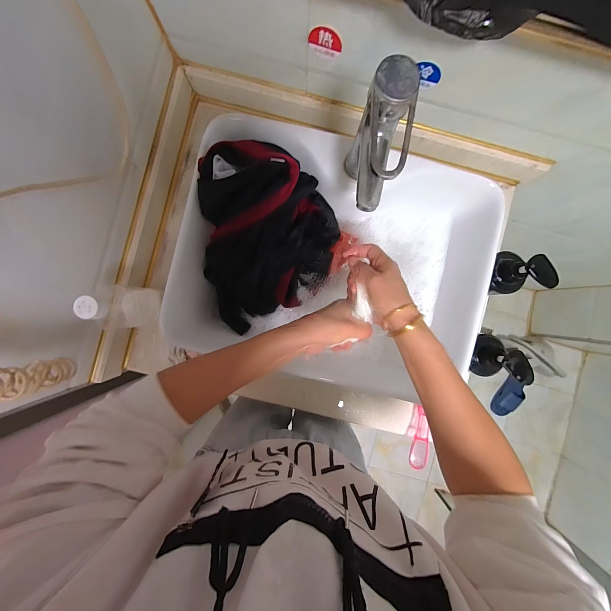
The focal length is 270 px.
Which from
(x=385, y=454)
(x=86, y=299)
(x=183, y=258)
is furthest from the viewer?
(x=385, y=454)

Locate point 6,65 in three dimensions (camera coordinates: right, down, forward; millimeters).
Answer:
(-291, -234, 263)

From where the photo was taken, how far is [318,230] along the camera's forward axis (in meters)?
0.472

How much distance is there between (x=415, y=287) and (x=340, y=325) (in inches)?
9.63

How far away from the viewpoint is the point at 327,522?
0.624 feet

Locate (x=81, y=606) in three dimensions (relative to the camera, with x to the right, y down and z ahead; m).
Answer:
(-0.120, 0.161, 0.145)

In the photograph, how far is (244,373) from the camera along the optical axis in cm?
29.5

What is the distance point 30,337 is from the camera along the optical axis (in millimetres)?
354

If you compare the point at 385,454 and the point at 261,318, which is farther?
the point at 385,454

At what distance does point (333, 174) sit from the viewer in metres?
0.421

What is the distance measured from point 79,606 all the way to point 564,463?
1.937 metres

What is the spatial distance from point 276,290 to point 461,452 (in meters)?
0.330

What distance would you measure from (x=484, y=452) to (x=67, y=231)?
0.559 metres

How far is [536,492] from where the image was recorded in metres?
1.404

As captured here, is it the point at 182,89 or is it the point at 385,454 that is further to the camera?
the point at 385,454

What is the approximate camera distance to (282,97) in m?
0.504

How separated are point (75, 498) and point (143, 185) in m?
0.476

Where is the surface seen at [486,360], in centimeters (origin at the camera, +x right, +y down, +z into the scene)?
(28.7, 8.7, 42.7)

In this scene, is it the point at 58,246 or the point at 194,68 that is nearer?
the point at 58,246

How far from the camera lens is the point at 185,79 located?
506 millimetres

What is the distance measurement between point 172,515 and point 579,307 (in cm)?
156.5

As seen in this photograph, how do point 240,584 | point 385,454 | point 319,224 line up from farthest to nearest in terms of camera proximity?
1. point 385,454
2. point 319,224
3. point 240,584

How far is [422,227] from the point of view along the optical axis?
49.4 centimetres
